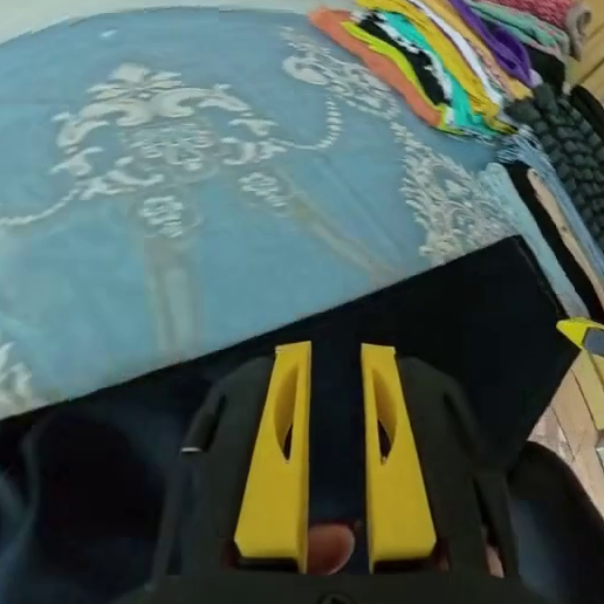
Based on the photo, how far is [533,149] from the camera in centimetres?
44.8

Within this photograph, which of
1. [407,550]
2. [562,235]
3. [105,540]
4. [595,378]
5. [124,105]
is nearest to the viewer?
[407,550]

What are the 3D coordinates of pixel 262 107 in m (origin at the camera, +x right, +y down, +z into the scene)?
(-0.058, -0.270, 0.421)

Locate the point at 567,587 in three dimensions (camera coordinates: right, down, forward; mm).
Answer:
(260, 270, 171)

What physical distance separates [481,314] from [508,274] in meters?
0.117

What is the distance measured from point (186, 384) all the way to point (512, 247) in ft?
1.640

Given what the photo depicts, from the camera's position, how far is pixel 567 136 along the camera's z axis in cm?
38.2

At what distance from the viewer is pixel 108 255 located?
262 mm

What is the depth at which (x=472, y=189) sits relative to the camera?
51.4cm

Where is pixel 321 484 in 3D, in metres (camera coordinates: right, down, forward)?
(0.012, 0.127, 0.209)

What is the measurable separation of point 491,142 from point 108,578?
3.097 ft

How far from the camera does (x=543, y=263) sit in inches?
19.27

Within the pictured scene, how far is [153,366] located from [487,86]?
639 millimetres

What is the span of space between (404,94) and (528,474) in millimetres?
665

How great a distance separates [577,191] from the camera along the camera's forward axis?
1.302 feet

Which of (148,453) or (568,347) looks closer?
(148,453)

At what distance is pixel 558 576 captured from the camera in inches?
7.16

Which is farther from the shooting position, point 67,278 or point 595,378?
point 595,378

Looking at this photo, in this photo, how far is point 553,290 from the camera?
44.5 centimetres

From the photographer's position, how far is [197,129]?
363 mm

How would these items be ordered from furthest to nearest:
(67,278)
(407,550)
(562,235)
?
(562,235) → (67,278) → (407,550)

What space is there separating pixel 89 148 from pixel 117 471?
1.064ft

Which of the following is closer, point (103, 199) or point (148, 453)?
point (148, 453)
